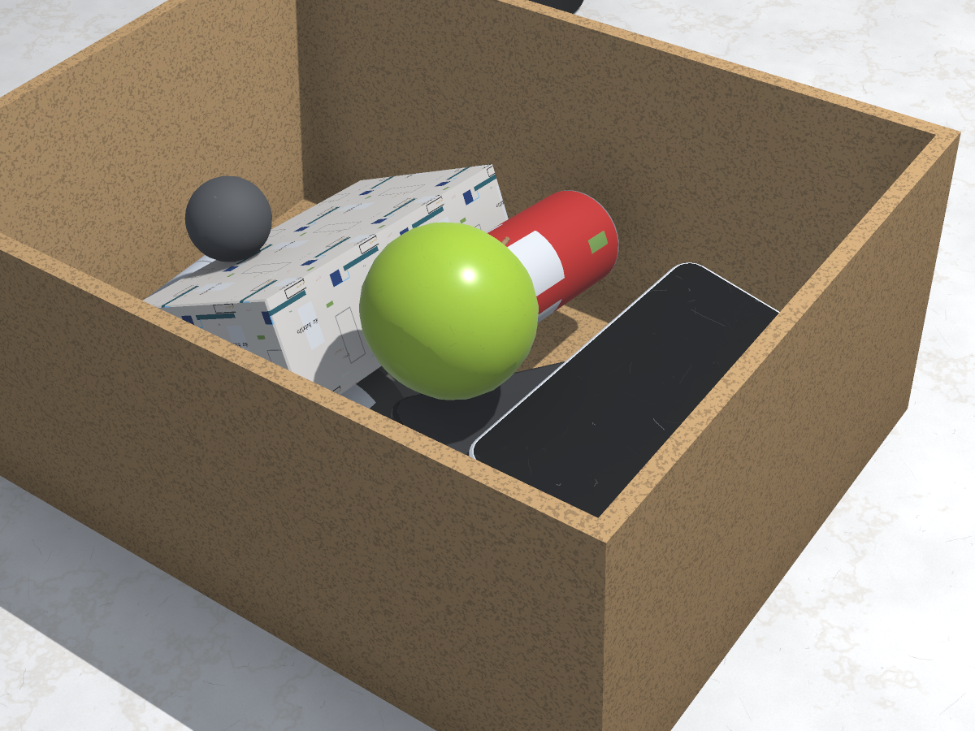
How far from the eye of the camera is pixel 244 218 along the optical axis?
75.2 centimetres

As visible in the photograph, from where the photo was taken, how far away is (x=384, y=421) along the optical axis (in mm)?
566

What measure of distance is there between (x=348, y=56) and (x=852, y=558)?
40.8cm

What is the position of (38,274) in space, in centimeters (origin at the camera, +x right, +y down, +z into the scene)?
(-18.8, -3.8, 64.8)

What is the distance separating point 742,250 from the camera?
804mm

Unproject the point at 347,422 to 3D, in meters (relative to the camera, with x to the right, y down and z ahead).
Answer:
(-0.052, 0.021, 0.570)

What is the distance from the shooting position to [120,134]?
81.6 cm

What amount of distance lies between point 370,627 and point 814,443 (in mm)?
211

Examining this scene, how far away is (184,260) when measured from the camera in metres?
0.90

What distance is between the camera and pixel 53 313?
0.66m

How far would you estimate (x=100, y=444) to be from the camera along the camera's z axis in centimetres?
70.5

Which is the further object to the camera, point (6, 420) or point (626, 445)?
point (6, 420)

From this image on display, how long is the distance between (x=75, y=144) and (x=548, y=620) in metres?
0.39

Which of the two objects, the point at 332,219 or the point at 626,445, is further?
the point at 332,219

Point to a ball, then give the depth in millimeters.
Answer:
(228, 218), 749 millimeters

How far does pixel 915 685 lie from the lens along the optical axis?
0.68 metres

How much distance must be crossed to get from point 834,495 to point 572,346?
6.92 inches

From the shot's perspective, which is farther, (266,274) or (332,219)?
(332,219)
